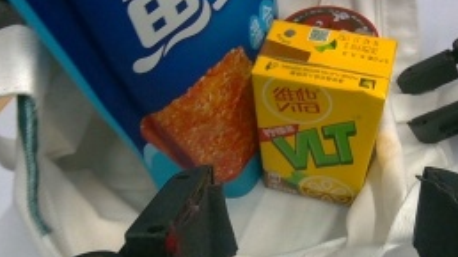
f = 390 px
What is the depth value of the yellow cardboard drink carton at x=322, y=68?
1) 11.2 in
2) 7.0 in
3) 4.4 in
2

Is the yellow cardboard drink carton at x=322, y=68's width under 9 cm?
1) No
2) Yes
2

